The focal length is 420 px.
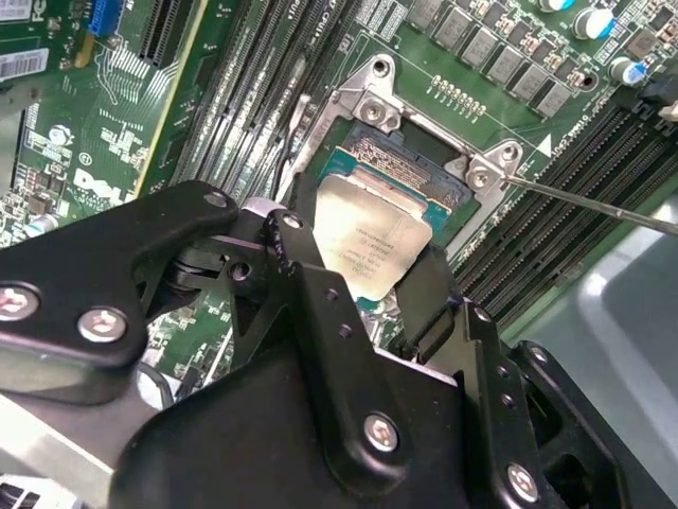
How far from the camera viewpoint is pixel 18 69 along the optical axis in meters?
0.112

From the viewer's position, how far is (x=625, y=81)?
13.2 cm

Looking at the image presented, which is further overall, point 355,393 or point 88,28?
point 88,28

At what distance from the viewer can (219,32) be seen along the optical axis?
0.420 ft

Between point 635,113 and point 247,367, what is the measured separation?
5.58 inches

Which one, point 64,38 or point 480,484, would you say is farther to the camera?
point 64,38

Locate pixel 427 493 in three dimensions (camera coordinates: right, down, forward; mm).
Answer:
(14, 38, 66)

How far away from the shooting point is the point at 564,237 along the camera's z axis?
0.169m

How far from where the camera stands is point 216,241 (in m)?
0.102

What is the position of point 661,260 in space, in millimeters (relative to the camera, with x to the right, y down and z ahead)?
(122, 3, 156)

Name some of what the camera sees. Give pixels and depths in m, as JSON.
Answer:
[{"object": "cpu", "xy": [373, 239], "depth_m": 0.150}, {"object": "open motherboard socket", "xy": [376, 106], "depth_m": 0.144}, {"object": "thin metal lever", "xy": [593, 203], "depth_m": 0.116}]

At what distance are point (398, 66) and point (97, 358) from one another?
4.99 inches

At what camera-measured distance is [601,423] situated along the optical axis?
0.099 m

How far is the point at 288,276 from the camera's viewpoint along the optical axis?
0.308 feet

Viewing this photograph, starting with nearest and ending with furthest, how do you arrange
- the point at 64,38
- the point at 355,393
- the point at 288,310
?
the point at 355,393 < the point at 288,310 < the point at 64,38

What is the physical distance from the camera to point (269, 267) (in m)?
0.106

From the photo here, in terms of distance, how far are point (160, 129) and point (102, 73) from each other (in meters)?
0.049

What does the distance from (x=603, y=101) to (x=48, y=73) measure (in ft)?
0.589
